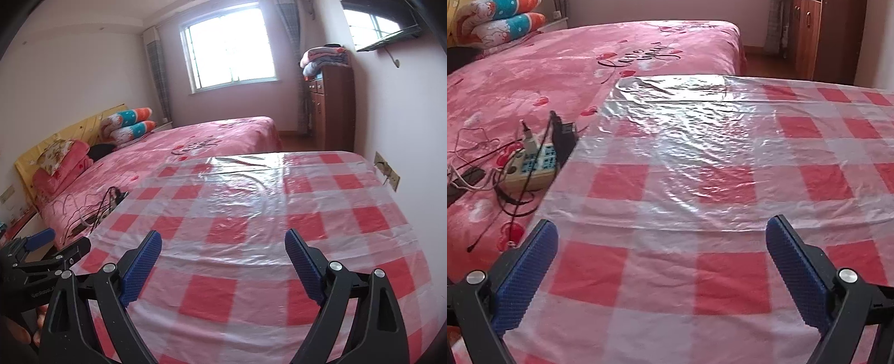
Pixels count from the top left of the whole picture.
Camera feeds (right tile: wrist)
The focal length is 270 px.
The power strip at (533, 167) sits 16.7 inches from the camera.
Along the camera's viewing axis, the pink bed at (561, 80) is 31.3 inches out.
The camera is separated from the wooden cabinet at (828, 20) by 44.5 inches.
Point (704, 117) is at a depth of 14.6 inches.
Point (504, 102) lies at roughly 28.4 inches from the camera.
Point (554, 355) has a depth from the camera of 5.8 inches.
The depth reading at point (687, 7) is 86.0 inches.
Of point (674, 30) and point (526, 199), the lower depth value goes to point (526, 199).
